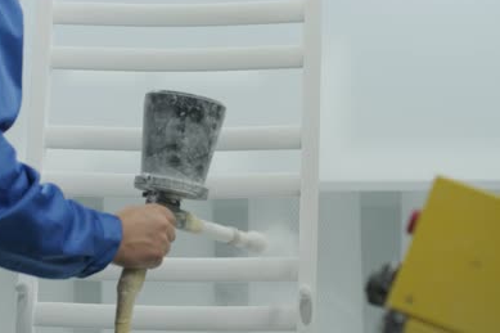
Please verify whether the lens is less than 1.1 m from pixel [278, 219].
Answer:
nope
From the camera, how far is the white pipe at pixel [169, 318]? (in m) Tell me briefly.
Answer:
Approximately 2.2 m.
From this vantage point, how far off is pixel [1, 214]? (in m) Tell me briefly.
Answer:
1.7 m.
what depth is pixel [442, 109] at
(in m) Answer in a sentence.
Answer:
It's 2.3 m away.
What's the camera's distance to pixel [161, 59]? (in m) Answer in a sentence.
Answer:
Pixel [161, 59] sits about 2.2 m away.
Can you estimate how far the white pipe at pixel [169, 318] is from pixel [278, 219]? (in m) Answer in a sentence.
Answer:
They're about 0.3 m apart.
